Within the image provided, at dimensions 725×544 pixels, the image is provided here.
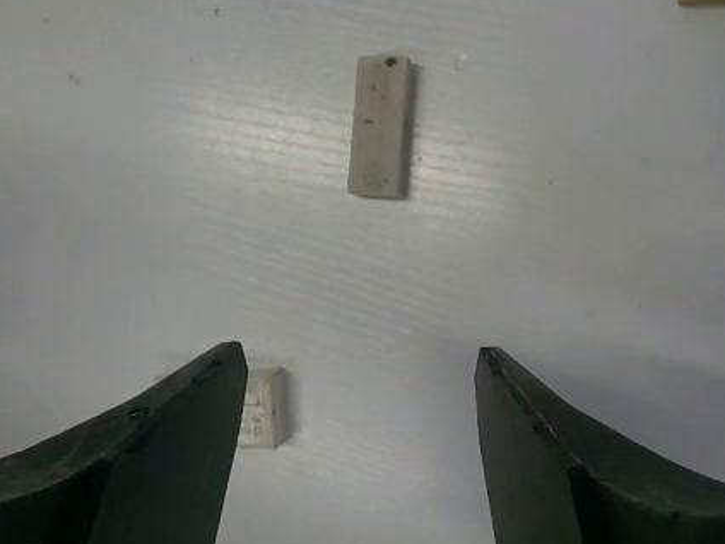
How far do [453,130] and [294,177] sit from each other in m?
0.07

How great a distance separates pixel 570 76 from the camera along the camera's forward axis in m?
0.25

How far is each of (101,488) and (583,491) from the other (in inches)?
2.15

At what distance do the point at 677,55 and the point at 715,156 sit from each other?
0.127 ft

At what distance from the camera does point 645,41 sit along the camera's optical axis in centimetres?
24.0

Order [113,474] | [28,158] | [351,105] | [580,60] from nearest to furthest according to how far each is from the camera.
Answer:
[113,474]
[580,60]
[351,105]
[28,158]

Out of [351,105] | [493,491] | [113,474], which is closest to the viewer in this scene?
[113,474]

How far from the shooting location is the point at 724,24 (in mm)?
232

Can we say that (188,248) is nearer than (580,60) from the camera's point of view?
No

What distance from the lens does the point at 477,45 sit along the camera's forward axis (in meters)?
0.26

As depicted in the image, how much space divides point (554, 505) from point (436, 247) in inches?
7.44

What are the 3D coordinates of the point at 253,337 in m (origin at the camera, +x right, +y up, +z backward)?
(-0.047, -0.028, -0.290)

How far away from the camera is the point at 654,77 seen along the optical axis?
0.24 meters

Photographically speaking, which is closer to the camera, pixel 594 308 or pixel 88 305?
pixel 594 308

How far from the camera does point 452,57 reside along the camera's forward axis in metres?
0.26

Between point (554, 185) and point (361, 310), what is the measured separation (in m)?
0.09

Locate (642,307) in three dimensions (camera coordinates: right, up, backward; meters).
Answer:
(0.103, -0.013, -0.244)

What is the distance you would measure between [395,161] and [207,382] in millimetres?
157

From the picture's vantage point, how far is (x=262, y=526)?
0.29 metres

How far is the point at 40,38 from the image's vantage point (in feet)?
1.03

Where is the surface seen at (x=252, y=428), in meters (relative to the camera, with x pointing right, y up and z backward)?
(-0.045, -0.065, -0.279)

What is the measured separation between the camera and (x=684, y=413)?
24.2 centimetres

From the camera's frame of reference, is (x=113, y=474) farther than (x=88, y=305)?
No
